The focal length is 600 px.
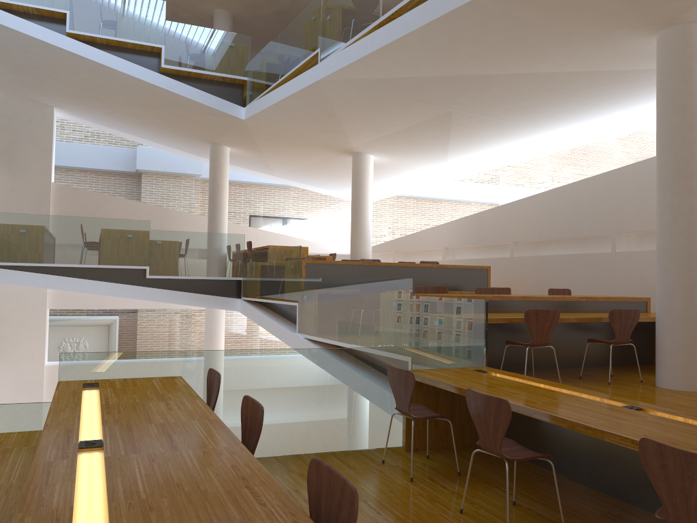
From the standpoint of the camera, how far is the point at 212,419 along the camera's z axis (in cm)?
286

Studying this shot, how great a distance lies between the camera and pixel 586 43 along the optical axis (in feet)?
19.7

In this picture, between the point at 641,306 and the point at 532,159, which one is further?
the point at 532,159

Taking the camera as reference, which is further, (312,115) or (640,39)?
(312,115)

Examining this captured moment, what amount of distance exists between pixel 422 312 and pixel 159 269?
19.3ft

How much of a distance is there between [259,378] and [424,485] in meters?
1.36

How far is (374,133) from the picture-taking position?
1037 centimetres

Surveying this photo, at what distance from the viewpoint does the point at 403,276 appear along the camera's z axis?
9.08 meters

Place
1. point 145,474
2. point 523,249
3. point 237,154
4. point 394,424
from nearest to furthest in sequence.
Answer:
point 145,474, point 394,424, point 523,249, point 237,154

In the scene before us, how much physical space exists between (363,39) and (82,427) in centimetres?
544

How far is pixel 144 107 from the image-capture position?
38.2 ft

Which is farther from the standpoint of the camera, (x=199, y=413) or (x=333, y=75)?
(x=333, y=75)

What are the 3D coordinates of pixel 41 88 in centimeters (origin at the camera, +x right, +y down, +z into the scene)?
(-621, -349, 1220)

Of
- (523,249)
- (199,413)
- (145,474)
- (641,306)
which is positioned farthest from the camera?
(523,249)

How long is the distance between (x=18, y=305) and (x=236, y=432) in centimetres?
1094

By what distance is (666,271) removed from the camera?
541 centimetres

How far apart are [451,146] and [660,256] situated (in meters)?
5.53

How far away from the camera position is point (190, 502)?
1.79 meters

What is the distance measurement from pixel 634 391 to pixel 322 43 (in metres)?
5.62

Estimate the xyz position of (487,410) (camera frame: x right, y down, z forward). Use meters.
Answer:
(0.73, 0.78, 3.15)

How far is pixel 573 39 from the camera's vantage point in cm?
591

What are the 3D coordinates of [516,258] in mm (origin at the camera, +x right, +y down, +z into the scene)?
(2862, -52, 10256)

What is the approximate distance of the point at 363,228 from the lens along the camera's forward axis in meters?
11.9
